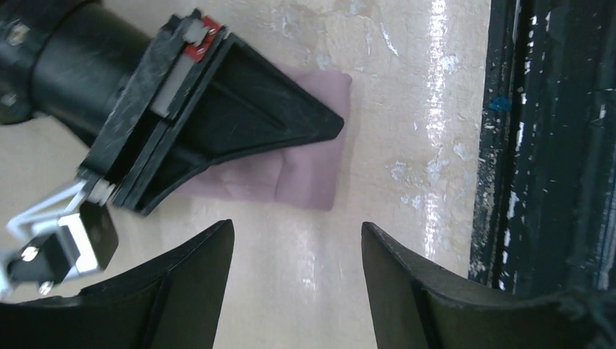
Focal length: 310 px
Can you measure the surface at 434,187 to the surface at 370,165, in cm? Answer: 4.6
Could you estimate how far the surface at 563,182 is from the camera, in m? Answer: 0.202
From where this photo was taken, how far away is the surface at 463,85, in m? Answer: 0.203
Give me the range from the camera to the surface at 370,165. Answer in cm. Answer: 21.5
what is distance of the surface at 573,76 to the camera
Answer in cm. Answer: 19.3
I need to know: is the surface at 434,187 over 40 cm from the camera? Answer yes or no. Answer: No.
